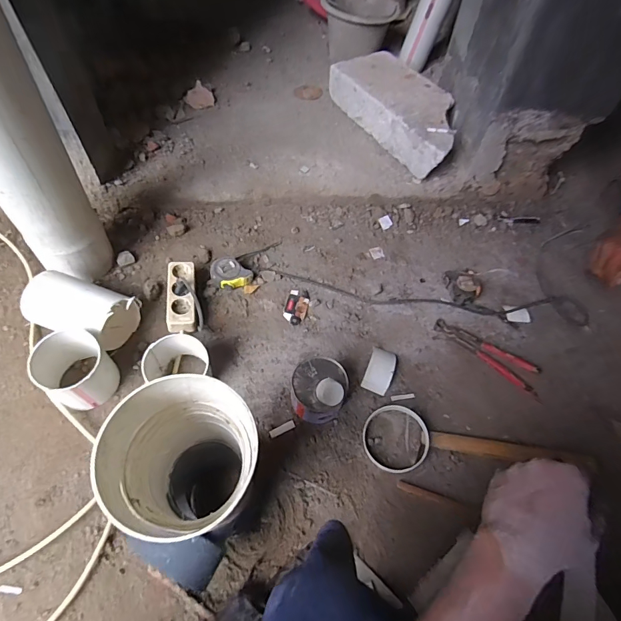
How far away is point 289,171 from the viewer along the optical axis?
1047 millimetres

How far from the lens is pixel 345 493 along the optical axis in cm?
68.7

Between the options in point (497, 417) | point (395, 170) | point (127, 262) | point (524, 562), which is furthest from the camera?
point (395, 170)

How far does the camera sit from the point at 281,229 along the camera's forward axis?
1018 mm

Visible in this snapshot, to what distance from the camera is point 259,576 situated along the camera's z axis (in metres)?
0.618

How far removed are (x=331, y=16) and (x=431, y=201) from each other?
2.170 ft

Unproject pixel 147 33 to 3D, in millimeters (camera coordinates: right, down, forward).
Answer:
(-552, -935, 1315)

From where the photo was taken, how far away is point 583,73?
2.601 ft

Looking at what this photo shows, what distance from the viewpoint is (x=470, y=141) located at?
3.191ft

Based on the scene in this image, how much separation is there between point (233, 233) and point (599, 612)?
3.284 ft

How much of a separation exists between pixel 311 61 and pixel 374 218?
2.395 ft

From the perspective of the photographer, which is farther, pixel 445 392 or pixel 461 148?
pixel 461 148

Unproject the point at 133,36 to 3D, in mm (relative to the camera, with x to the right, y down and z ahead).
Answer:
(-581, -901, 1279)

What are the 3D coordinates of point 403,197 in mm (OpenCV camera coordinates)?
(245, -299, 1039)

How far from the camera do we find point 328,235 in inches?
40.39

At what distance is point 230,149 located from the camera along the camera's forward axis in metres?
1.092

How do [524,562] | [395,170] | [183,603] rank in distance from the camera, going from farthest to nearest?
[395,170]
[183,603]
[524,562]

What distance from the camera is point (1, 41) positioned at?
0.497m

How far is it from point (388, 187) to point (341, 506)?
29.77 inches

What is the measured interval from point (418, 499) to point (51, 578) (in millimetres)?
605

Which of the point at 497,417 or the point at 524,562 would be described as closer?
the point at 524,562

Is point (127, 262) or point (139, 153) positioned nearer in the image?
point (127, 262)

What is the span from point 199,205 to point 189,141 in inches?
8.26
